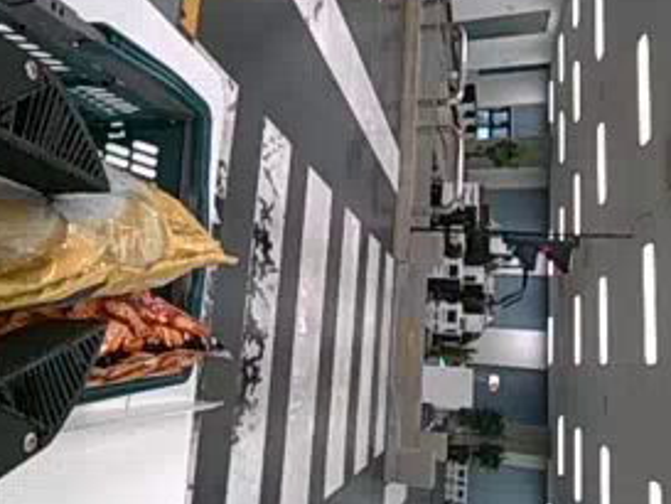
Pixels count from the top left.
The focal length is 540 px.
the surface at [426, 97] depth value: 7.65 m
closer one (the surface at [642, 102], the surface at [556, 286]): the surface at [642, 102]
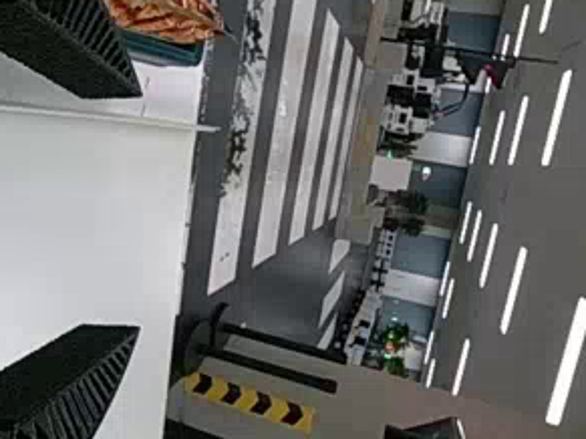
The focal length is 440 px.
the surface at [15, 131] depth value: 0.39 m
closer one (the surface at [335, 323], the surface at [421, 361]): the surface at [335, 323]
